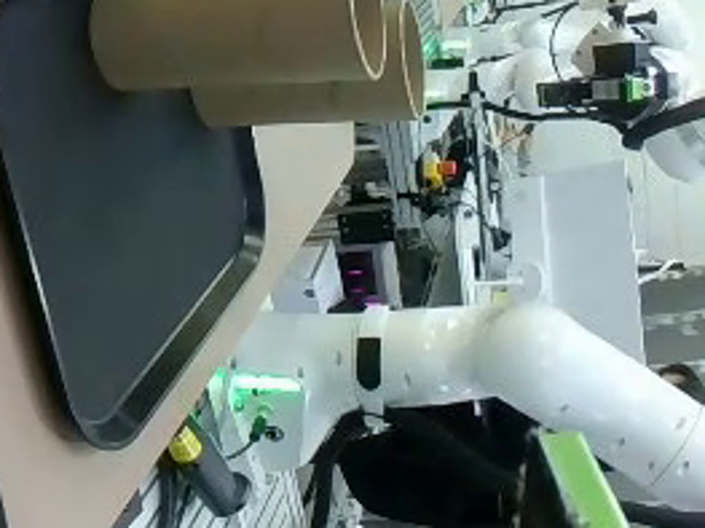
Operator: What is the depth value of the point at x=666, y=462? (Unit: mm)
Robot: Roughly 977 mm
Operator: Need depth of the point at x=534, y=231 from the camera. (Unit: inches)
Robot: Roughly 106.0 in
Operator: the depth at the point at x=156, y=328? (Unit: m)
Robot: Roughly 0.598 m
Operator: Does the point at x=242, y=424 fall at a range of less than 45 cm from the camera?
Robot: No
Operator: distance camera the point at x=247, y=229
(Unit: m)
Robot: Roughly 0.762 m
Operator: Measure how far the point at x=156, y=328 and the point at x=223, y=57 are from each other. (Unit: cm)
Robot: Roughly 18.2 cm
